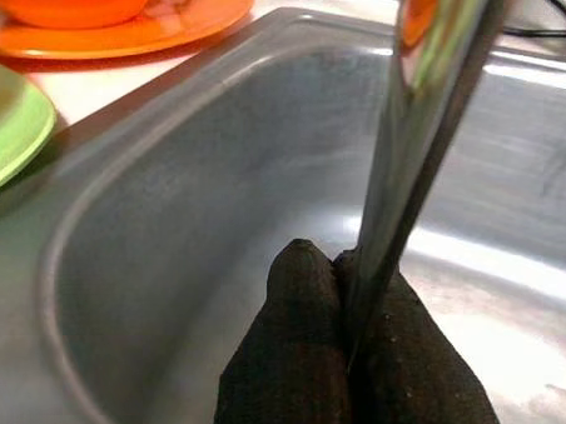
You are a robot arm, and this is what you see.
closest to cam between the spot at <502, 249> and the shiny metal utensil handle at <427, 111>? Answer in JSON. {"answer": "shiny metal utensil handle at <427, 111>"}
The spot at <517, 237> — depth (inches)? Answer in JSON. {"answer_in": 16.7}
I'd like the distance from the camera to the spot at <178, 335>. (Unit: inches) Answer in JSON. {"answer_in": 12.5}
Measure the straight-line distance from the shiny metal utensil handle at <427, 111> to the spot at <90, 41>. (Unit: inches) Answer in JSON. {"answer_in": 12.1}
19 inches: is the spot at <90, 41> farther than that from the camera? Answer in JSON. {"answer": false}
